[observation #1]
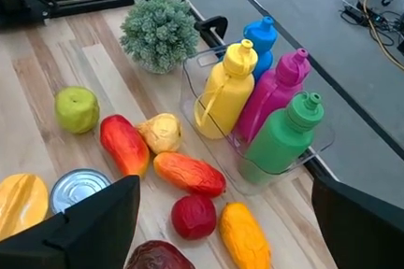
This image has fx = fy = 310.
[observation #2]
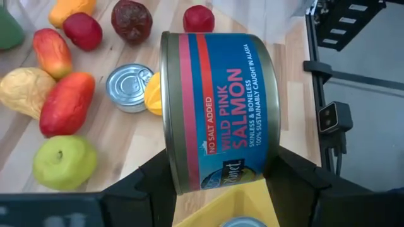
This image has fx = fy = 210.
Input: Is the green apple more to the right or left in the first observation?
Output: left
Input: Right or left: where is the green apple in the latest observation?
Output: left
